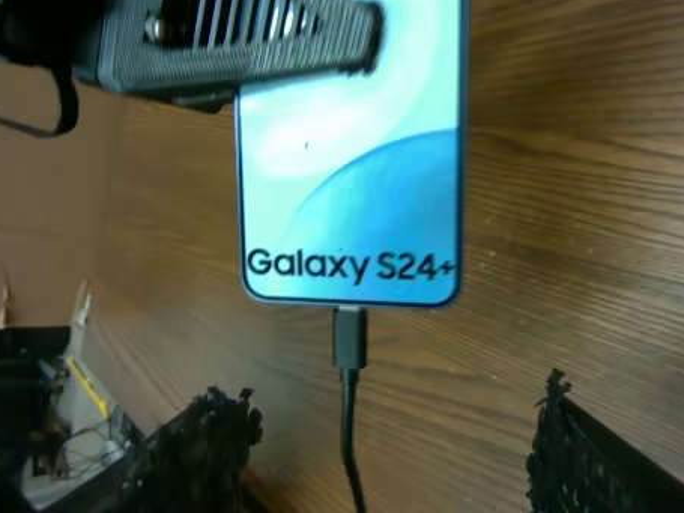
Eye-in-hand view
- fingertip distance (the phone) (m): 0.088
